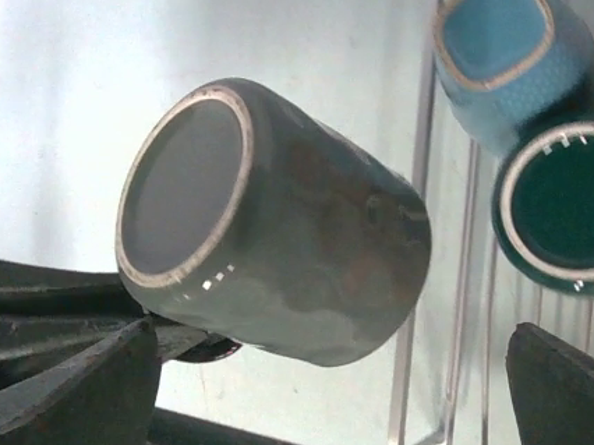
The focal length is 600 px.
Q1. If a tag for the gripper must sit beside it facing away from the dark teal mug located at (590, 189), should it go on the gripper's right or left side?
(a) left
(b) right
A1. a

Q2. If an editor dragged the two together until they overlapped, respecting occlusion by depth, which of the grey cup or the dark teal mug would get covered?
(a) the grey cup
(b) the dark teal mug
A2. b

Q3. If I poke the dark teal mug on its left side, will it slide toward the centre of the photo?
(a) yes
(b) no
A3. b

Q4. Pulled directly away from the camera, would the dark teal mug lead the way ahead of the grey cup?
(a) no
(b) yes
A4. b

